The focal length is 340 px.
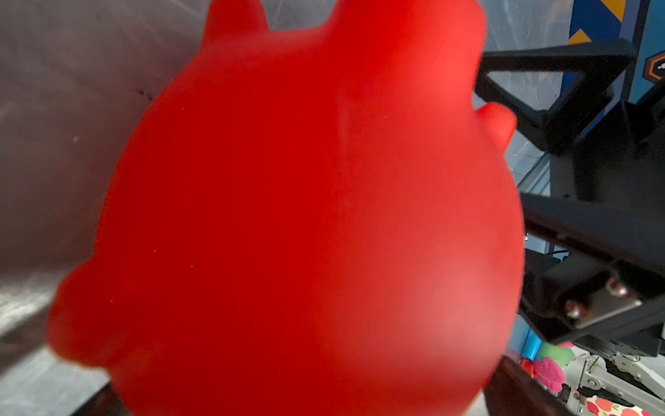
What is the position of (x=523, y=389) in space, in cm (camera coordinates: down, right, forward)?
(4.0, 4.5, 8.6)

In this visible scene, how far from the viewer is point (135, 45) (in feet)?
0.323

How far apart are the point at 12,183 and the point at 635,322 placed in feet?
0.644

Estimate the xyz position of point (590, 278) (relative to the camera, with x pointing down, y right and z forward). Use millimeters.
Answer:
(24, 94, 130)

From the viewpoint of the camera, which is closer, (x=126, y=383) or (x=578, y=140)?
(x=126, y=383)

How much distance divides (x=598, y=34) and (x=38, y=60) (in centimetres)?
68.6

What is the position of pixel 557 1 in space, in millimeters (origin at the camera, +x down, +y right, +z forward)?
(-238, 276, 412)

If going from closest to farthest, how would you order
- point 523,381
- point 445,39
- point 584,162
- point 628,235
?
point 445,39 → point 523,381 → point 628,235 → point 584,162

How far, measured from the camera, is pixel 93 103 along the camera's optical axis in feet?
0.311

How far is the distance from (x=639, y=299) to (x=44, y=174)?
0.183 metres

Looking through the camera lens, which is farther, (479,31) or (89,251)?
(89,251)

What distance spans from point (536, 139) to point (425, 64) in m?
0.191

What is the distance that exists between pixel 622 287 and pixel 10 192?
0.607ft

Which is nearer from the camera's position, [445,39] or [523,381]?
[445,39]

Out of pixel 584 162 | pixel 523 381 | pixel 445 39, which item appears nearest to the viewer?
pixel 445 39

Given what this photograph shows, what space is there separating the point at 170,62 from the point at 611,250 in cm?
15.4

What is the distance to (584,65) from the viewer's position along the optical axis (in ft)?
0.579

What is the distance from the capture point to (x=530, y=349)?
759mm

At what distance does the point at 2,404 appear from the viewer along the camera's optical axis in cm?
9.8

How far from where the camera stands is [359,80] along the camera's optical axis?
0.199 ft

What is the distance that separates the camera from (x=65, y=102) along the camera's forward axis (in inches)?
3.55

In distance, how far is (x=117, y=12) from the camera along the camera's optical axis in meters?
0.093

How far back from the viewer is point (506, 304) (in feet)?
0.251
